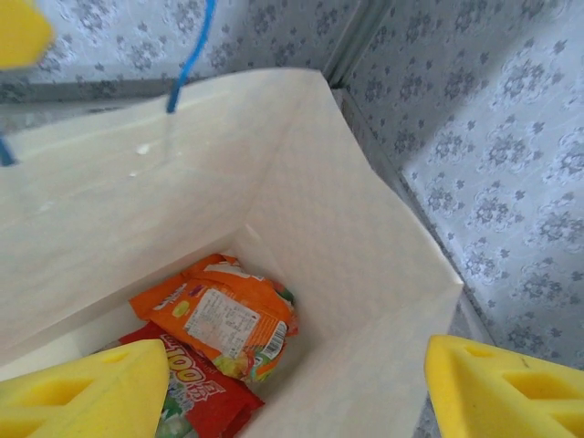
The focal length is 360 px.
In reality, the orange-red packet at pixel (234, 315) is 85 mm wide.
